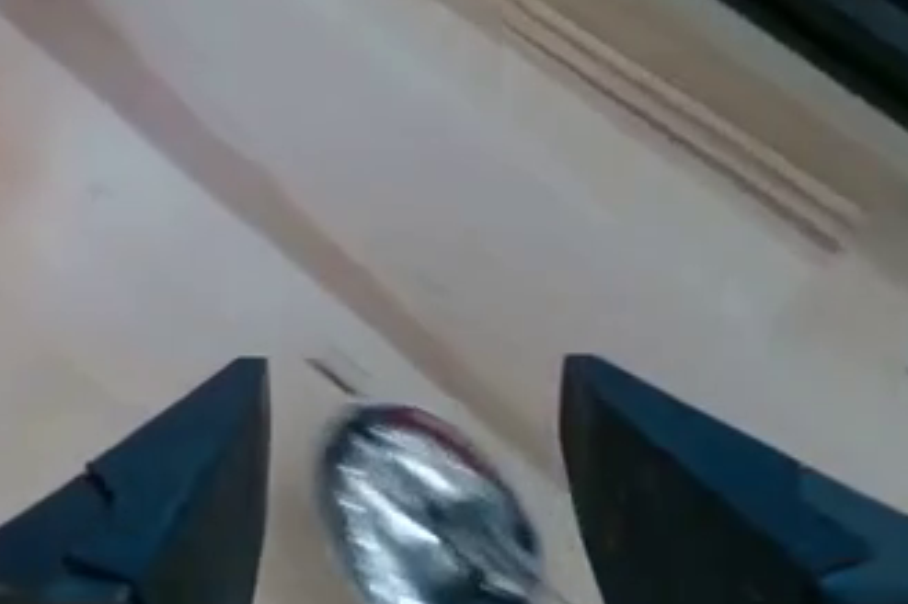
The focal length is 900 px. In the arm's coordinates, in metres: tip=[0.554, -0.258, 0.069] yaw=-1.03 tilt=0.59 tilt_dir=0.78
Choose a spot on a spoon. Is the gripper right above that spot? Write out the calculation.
Spoon: at (426, 517)
Where the gripper would land: (450, 407)
Gap right in the picture ≈ -0.005 m
Gap up in the picture ≈ -0.019 m
Picture right, in the arm's axes = (cos(yaw), sin(yaw)) = (cos(-1.03), sin(-1.03)) = (0.515, -0.857)
Picture up, in the arm's axes = (-sin(yaw), cos(yaw)) = (0.857, 0.515)
Move = gap right · picture right + gap up · picture up = -0.005 · (0.515, -0.857) + (-0.019) · (0.857, 0.515) = (-0.019, -0.006) m
Target = tip + move = (0.554, -0.258) + (-0.019, -0.006) = (0.535, -0.264) m
Length of the move = √((-0.019)² + (-0.006)²) = 0.01992 m
Lined up (within 0.02 m)? 0.01992 < 0.02, so yes
